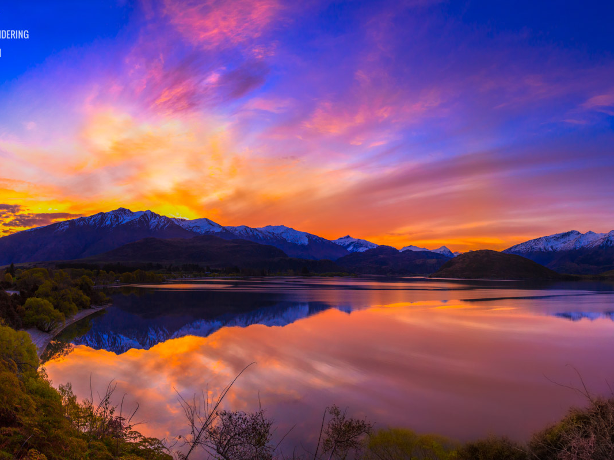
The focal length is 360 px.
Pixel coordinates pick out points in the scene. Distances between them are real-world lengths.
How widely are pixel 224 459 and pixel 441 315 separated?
4189 centimetres

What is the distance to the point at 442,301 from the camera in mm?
67397

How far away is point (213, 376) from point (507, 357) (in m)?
21.0

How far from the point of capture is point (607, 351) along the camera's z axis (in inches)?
1107

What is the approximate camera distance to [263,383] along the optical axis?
20463 millimetres

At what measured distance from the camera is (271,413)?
1628 cm

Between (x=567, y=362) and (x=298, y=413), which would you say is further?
(x=567, y=362)

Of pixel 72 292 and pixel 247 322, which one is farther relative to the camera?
pixel 72 292

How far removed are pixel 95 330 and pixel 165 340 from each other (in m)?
11.5

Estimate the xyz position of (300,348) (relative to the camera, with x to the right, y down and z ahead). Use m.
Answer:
(-0.49, 9.74, 28.93)

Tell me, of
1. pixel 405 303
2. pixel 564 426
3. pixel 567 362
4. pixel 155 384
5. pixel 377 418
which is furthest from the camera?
pixel 405 303

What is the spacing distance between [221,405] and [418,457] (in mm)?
9387

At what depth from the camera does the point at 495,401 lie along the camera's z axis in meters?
17.5

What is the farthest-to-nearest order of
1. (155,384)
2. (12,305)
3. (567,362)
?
(12,305)
(567,362)
(155,384)

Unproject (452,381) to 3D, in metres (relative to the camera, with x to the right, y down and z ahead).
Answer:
(8.57, 8.98, 20.69)

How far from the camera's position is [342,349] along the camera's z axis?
28.3 metres

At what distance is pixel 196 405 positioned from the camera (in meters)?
18.0

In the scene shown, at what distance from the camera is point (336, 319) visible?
144ft

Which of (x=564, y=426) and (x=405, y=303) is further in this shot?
(x=405, y=303)

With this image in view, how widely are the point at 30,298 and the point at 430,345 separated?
39377mm

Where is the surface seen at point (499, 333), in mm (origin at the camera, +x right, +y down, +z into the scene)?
(19142, 10373, 34679)

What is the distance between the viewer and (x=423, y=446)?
42.6 ft

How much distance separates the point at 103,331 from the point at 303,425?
31.9 m
